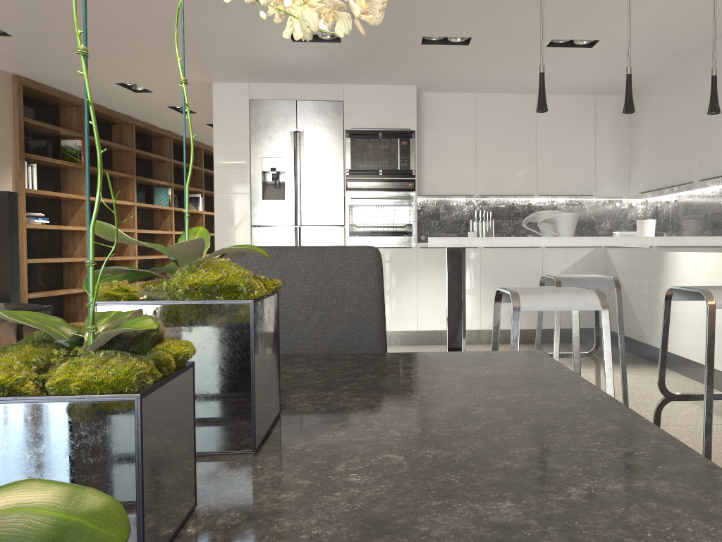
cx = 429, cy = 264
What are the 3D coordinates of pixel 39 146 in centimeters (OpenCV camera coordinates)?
(-387, -118, 617)

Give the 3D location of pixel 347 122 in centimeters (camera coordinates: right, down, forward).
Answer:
(-77, -135, 588)

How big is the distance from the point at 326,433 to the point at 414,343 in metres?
5.39

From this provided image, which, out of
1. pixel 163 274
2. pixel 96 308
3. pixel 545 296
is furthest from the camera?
pixel 163 274

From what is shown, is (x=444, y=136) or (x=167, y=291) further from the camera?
(x=444, y=136)

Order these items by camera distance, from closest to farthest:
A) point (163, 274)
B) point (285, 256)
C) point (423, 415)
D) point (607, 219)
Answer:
point (423, 415)
point (285, 256)
point (607, 219)
point (163, 274)

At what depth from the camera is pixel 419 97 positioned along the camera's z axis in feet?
20.3

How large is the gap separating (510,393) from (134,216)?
7.51 m

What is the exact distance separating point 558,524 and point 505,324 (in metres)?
5.65

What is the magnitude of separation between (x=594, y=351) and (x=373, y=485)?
128 inches

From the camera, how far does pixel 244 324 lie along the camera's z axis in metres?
0.60

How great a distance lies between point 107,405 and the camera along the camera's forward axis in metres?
0.37

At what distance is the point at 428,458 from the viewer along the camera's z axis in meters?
0.59

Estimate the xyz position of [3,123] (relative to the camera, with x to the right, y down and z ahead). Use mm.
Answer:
(-3693, -1221, 5378)

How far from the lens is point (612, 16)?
417cm

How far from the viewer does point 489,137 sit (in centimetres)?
624

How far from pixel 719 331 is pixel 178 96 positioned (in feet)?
17.8

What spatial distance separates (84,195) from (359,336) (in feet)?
20.2

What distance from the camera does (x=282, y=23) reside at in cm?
427

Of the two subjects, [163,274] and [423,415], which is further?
[163,274]

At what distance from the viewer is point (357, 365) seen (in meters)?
1.05

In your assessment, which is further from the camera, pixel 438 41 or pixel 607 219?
pixel 607 219

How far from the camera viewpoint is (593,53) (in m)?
4.98
